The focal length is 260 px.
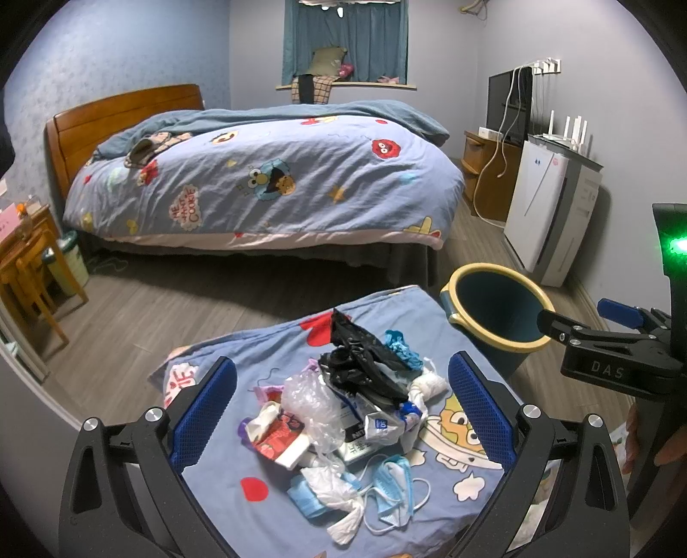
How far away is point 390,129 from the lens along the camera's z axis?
25.65 inches

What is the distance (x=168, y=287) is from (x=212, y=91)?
2.772 metres

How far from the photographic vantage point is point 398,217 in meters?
0.548

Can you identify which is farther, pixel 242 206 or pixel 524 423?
pixel 242 206

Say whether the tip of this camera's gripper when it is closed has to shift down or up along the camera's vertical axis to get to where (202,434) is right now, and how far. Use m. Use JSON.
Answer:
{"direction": "down", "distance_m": 0.022}

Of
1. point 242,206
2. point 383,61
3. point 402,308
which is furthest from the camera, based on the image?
point 383,61

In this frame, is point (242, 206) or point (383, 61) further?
point (383, 61)

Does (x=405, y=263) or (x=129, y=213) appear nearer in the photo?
(x=405, y=263)

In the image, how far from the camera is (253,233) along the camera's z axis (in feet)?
2.367

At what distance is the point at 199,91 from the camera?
6.421 feet

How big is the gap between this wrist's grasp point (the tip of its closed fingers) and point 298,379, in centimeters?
20.5

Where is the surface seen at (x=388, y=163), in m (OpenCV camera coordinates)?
(0.105, -0.282, 0.571)

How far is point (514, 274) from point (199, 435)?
66.4 centimetres

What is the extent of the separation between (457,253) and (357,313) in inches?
32.49

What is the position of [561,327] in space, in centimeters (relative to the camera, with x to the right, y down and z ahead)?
(14.9, 3.0, 13.3)

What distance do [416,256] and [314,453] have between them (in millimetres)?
556

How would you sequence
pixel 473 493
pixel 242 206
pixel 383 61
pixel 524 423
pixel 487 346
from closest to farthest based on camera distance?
1. pixel 524 423
2. pixel 473 493
3. pixel 487 346
4. pixel 242 206
5. pixel 383 61

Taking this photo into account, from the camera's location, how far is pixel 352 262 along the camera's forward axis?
73.6cm

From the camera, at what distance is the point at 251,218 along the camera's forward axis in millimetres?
711

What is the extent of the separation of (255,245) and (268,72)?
3022 mm

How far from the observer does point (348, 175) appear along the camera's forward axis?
0.613 meters

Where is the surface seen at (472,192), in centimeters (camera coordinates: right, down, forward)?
(80.3, -56.7, 144.7)

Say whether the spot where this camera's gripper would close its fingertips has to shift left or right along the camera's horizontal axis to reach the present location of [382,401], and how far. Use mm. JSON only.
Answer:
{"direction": "right", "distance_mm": 42}

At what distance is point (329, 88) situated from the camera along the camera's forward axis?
241.8cm

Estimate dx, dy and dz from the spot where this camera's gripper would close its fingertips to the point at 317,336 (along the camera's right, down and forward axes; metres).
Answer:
(-0.044, 0.054, 0.308)

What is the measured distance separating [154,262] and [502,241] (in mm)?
1779

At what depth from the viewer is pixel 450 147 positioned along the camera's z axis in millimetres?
2639
